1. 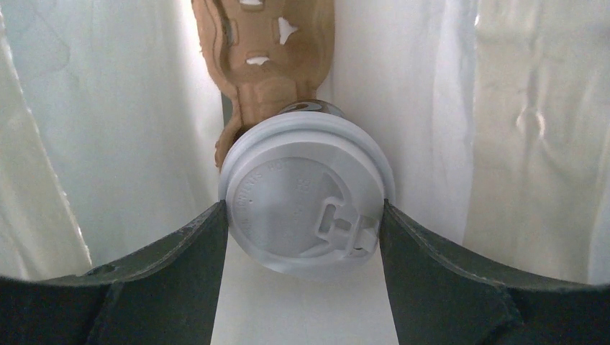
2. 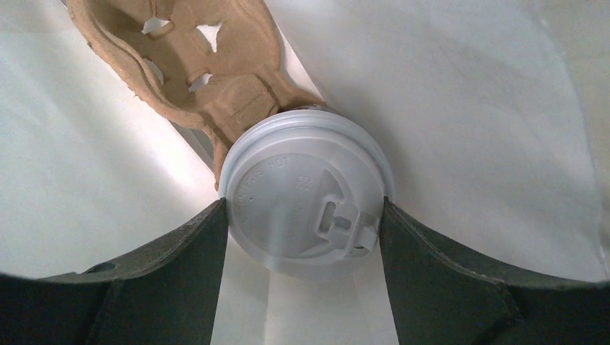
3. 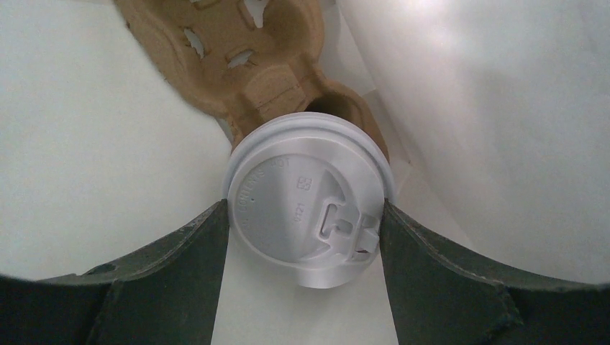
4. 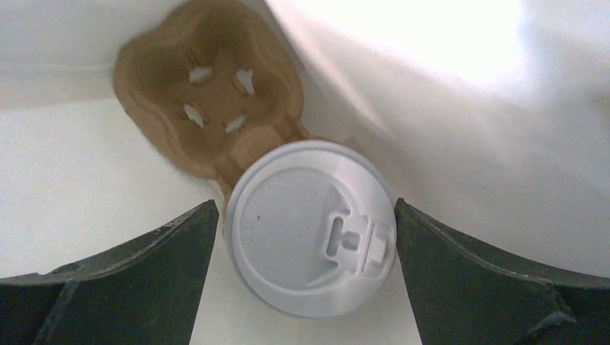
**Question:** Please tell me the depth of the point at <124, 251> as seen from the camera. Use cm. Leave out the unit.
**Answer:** 8.7

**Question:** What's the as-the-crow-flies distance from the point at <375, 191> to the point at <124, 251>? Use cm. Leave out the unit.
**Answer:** 10.1

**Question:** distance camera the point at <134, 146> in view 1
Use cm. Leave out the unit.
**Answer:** 25.2

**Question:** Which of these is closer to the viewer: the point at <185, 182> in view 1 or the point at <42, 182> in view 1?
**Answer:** point at <42, 182> in view 1

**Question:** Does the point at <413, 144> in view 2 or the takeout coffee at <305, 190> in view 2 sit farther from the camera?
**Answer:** point at <413, 144> in view 2

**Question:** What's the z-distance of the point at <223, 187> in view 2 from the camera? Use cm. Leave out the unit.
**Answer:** 15.0

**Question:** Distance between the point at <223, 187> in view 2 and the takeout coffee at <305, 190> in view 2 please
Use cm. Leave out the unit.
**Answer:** 4.0

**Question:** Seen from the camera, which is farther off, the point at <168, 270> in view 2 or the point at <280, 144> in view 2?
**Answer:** point at <280, 144> in view 2

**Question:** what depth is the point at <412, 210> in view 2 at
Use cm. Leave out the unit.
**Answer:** 21.3

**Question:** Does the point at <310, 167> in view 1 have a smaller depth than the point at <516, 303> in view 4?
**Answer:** No

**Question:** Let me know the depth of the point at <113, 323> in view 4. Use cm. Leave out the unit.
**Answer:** 6.9

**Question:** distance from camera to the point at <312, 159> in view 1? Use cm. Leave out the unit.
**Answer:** 13.5

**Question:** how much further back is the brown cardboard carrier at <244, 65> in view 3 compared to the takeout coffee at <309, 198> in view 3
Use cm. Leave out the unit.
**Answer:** 8.5

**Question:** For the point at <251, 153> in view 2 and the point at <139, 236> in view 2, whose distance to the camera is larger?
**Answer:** point at <139, 236> in view 2

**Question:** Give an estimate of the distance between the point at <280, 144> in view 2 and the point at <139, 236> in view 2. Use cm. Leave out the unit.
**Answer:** 15.0

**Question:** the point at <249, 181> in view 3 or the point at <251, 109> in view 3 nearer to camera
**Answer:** point at <249, 181> in view 3

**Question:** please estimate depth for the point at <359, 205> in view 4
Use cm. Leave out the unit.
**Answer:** 14.0

